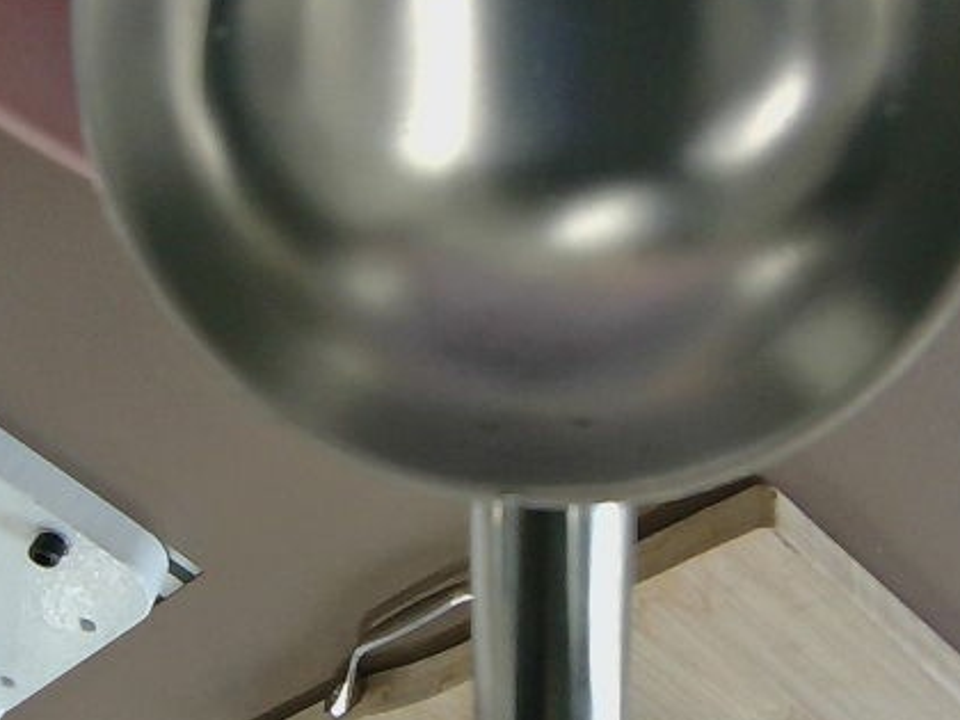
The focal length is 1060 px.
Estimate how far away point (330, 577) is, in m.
0.332
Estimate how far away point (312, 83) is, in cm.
11.2
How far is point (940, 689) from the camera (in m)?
0.290
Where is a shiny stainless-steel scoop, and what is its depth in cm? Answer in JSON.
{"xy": [554, 104], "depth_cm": 11.1}
